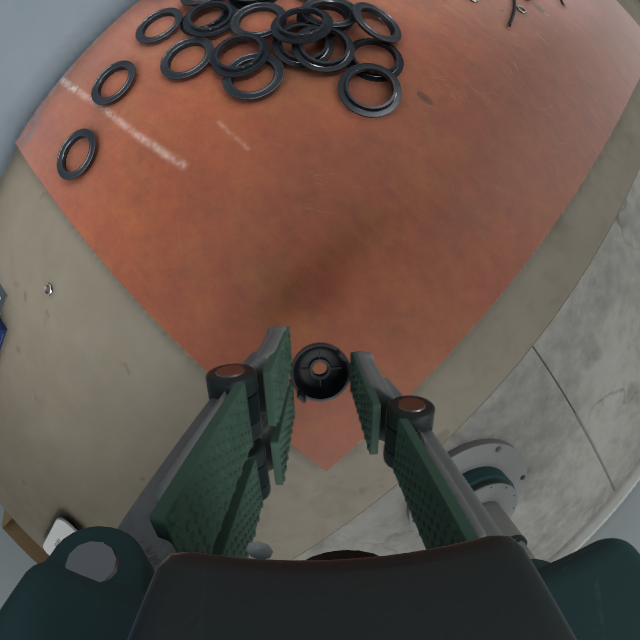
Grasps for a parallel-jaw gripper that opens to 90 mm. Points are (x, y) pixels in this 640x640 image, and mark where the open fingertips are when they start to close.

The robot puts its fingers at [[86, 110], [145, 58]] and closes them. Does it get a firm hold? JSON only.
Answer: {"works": true}

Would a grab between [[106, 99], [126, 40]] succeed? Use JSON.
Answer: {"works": false, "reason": "finger_hits_object"}

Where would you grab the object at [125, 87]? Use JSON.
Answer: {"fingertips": [[90, 111], [141, 57]]}

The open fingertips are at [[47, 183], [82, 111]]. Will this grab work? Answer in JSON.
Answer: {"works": false, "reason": "slips"}

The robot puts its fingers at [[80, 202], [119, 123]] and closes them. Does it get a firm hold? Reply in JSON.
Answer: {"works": false, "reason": "slips"}

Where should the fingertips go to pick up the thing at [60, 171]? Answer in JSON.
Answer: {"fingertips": [[62, 188], [96, 121]]}

